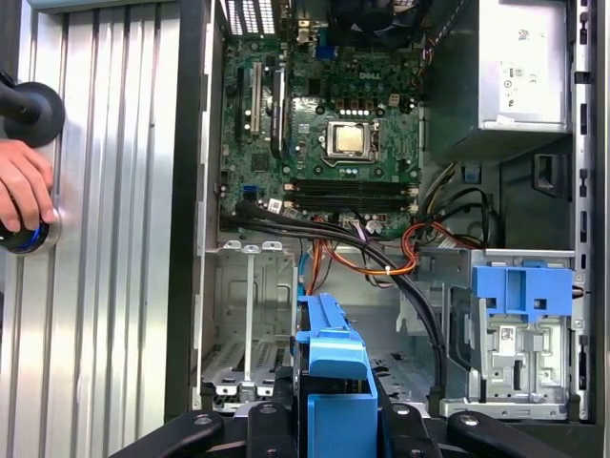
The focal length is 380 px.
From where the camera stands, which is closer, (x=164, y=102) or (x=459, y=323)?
(x=459, y=323)

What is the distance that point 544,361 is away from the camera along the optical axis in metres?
0.32

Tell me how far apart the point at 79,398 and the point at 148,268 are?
0.602 ft

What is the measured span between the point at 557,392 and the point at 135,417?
46.5cm

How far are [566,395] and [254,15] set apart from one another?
48.4 cm

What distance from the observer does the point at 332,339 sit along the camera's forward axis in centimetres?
12.4

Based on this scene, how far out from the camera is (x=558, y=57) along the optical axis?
0.33 meters

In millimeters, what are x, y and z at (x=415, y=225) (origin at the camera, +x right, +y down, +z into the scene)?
(126, -9, 434)

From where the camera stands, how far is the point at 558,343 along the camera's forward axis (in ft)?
1.03

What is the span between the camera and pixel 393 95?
45.7 centimetres

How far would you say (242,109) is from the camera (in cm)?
45.8

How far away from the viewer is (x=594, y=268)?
0.31 metres

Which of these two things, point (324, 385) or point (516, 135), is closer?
point (324, 385)

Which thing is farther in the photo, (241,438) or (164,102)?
(164,102)

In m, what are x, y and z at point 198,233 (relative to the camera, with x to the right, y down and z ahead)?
(-0.087, 0.000, 0.308)

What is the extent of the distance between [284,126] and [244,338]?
0.26 m

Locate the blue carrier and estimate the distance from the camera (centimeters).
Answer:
(334, 373), 11.0 centimeters

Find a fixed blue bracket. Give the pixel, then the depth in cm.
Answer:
(519, 291), 31.2 cm

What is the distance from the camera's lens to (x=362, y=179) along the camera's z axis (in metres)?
0.46
